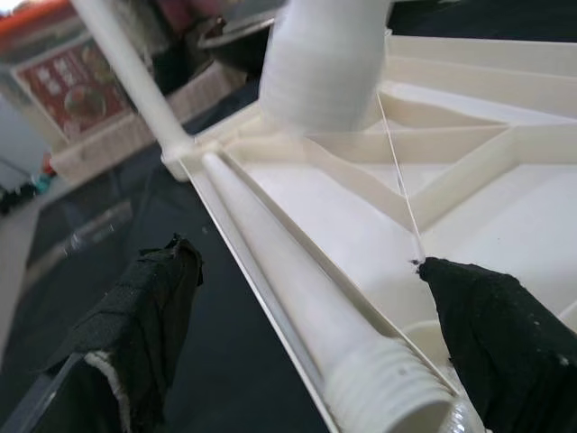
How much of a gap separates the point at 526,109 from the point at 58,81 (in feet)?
3.04

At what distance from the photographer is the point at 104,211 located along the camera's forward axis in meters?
0.51

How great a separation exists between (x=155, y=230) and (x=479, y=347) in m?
0.38

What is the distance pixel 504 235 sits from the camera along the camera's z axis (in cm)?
23.1

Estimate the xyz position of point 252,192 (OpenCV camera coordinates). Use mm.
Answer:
(-38, -22, 350)

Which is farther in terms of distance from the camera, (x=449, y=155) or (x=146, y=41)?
(x=146, y=41)

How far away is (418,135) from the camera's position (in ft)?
1.00

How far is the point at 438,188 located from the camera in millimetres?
247

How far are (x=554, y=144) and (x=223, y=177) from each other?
0.29 meters

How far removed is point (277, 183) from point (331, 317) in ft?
0.66

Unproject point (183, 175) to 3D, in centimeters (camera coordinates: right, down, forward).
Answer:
(-13.9, -5.1, 46.8)

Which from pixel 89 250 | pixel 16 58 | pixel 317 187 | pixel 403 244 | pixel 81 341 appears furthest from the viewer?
pixel 16 58

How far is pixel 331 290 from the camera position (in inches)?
8.67

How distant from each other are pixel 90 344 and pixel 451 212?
246 millimetres

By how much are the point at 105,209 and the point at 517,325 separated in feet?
1.76

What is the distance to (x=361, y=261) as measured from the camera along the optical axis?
25.4 centimetres

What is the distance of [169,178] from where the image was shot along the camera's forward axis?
505 millimetres

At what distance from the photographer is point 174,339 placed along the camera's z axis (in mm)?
81

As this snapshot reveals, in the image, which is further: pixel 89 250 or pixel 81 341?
pixel 89 250

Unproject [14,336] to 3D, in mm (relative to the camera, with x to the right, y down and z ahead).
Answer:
(-272, 118, 358)

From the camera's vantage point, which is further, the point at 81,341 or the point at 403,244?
the point at 403,244

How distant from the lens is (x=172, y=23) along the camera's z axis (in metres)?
0.93

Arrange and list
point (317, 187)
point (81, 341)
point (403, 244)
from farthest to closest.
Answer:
1. point (317, 187)
2. point (403, 244)
3. point (81, 341)
